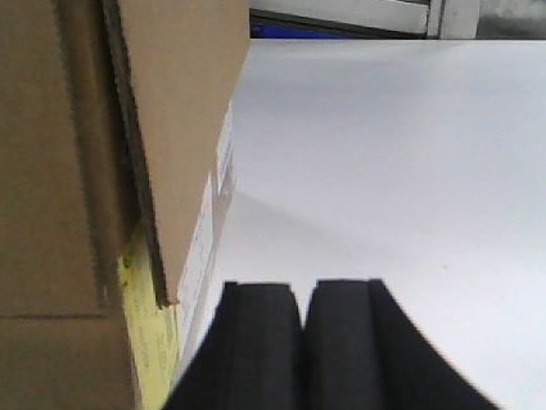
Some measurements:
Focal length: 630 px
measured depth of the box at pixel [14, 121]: 0.16 metres
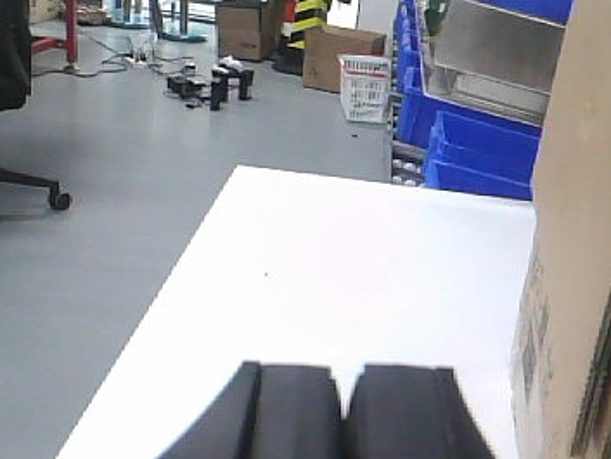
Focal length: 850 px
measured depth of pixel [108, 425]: 0.43 metres
